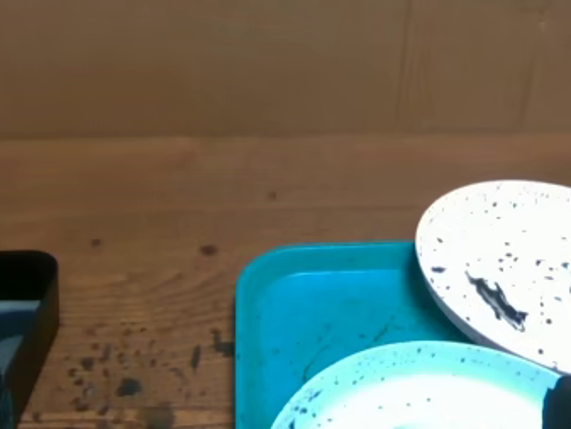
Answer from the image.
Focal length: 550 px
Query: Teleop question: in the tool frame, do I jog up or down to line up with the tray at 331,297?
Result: down
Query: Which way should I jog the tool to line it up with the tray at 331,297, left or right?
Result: right
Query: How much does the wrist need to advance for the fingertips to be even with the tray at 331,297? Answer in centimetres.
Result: 23.4
